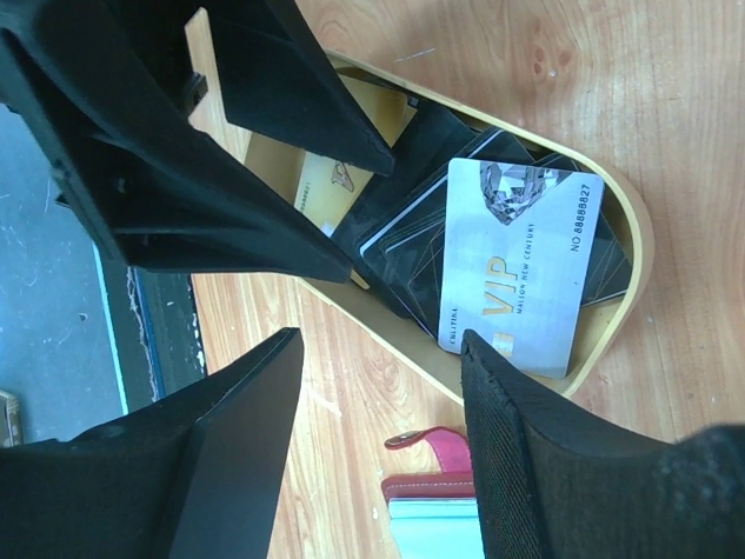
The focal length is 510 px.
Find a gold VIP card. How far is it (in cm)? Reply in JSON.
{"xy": [333, 181], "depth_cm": 25.0}
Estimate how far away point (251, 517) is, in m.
0.10
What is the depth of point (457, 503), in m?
0.24
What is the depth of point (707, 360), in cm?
18.5
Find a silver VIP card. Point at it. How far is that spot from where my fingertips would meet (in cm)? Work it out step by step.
Where the fingertips would meet: pixel (376, 340), depth ≈ 14.9 cm
Silver VIP card: pixel (520, 208), depth ≈ 18.1 cm
Forward = object depth − fingertip depth = 18.1 − 14.9 = 3.2 cm
Right of the fingertips ≈ 5.0 cm
Down from the fingertips ≈ -4.3 cm
Total distance = √(forward² + right² + down²) = √(3.2² + 5.0² + (-4.3)²) = 7.3 cm
